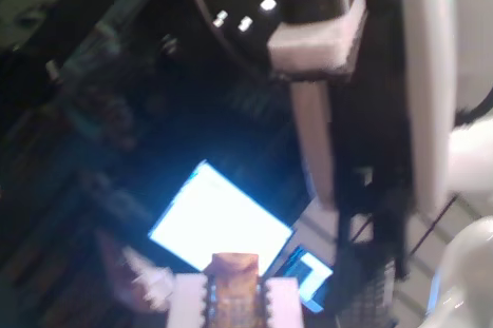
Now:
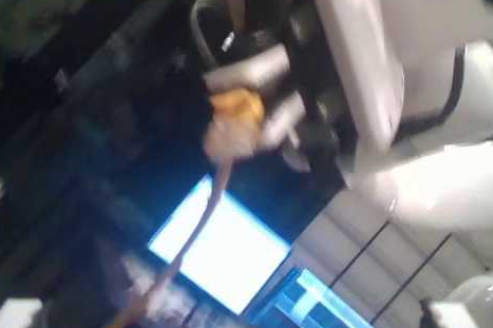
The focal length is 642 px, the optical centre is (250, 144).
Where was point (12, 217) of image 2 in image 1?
[9, 219]
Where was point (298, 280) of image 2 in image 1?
[302, 259]
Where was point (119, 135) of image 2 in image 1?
[112, 128]
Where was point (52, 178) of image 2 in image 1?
[47, 177]
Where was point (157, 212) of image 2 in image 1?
[157, 202]
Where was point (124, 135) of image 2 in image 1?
[116, 127]
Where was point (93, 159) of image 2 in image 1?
[87, 154]
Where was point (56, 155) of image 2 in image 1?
[49, 153]
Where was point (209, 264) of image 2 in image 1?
[214, 249]
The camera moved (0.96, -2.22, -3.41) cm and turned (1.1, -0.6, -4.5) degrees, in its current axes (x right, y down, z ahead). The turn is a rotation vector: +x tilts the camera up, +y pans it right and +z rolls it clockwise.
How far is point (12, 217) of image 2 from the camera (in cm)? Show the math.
In image 1: (9, 219)
Lens distortion: small
Corrected for the turn = (9, 219) rotated by (-1.1, 0.6, 4.5) degrees = (11, 212)
Parallax in y = 212 − 217 = -5 px, too small to triangulate
Estimated depth ≈ 230.0 cm
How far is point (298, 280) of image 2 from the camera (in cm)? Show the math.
In image 1: (302, 259)
Lens distortion: small
Corrected for the turn = (302, 259) rotated by (-1.1, 0.6, 4.5) degrees = (299, 276)
Parallax in y = 276 − 280 = -4 px, too small to triangulate
Estimated depth ≈ 193.3 cm
